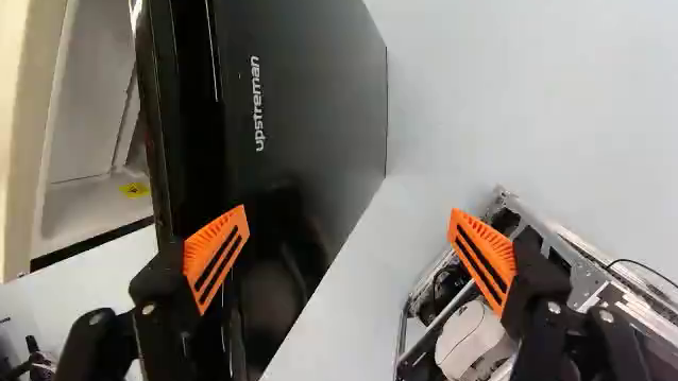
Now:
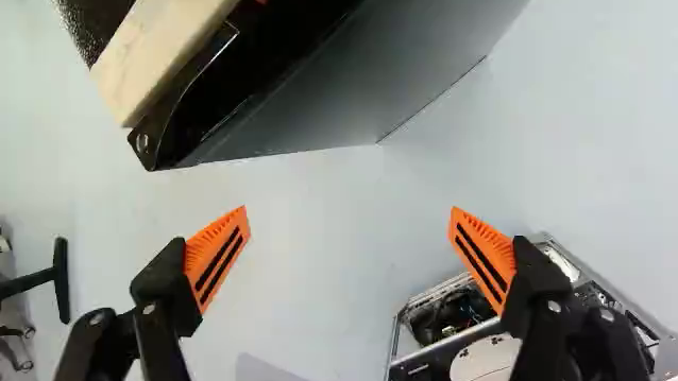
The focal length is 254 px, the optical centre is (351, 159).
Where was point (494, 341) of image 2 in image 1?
[462, 311]
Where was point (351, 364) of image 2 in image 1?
[389, 370]
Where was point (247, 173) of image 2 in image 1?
hidden
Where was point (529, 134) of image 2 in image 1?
[451, 103]
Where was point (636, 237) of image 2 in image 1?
[588, 158]
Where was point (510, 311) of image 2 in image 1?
on the gripper
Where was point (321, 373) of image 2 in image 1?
out of view
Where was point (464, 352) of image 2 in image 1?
[442, 331]
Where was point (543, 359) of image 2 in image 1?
on the gripper
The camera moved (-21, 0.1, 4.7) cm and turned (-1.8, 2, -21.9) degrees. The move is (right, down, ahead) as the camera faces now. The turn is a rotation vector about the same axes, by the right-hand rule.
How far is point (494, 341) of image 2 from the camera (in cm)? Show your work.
Same point in image 1: (462, 311)
Lens distortion: small
Corrected for the turn = (462, 311) rotated by (1.8, -2, 21.9) degrees = (389, 327)
Parallax in x = 389 − 494 = -105 px
Pixels from centre = 389 − 351 = 38 px
Depth = (focal length × move right − pixels from centre × move ahead) ÷ parallax = (254 × (-21) − 38 × 4.7) ÷ (-105) = (-5334 − 178.6) ÷ (-105) = -5512.6 ÷ (-105) = 52.5 cm
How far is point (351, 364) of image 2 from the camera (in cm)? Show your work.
Same point in image 1: (389, 370)
Lens distortion: small
Corrected for the turn = (389, 370) rotated by (1.8, -2, 21.9) degrees = (302, 355)
Parallax in x = 302 − 351 = -49 px
Pixels from centre = 302 − 351 = -49 px
Depth = (focal length × move right − pixels from centre × move ahead) ÷ parallax = (254 × (-21) − (-49) × 4.7) ÷ (-49) = (-5334 − (-230.3)) ÷ (-49) = -5103.7 ÷ (-49) = 104.2 cm
